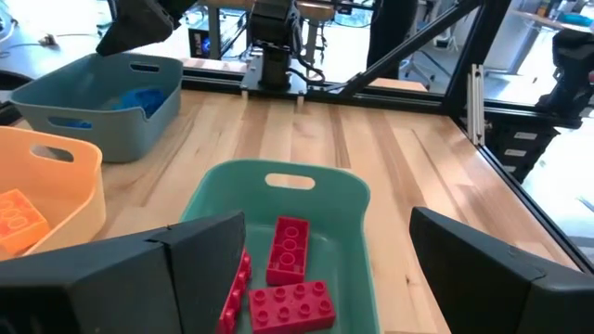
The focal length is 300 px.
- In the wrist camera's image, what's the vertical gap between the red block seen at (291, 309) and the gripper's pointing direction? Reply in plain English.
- Looking through the wrist camera, the vertical separation between the gripper's forward line and the red block seen at (291, 309) is 0.124 m down.
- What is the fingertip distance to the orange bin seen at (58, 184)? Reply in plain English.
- Measured at the fingertips, my distance to the orange bin seen at (58, 184) is 0.321 m.
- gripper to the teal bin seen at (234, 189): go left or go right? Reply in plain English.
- The lateral correction needed for the teal bin seen at (234, 189) is to the left.
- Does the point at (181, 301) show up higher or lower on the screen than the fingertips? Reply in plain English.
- The point at (181, 301) is lower in the picture.
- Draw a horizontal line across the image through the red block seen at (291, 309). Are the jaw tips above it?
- Yes.
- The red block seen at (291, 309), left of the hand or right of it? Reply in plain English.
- In the photo, the red block seen at (291, 309) is found to the left of the gripper.
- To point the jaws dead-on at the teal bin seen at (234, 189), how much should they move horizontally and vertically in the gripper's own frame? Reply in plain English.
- The sideways and vertical offset from the gripper's axis to the teal bin seen at (234, 189) is 0.074 m left and 0.061 m down.
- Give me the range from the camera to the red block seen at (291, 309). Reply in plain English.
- From where the picture was taken, the red block seen at (291, 309) is about 0.230 m away.
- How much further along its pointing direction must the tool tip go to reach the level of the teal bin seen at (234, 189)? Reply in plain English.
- Measured along the approach axis, the fingertips are short of the teal bin seen at (234, 189) by 0.167 m.
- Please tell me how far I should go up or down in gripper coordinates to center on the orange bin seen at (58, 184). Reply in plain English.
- In the tool frame, the vertical correction needed to align with the orange bin seen at (58, 184) is 0.062 m down.
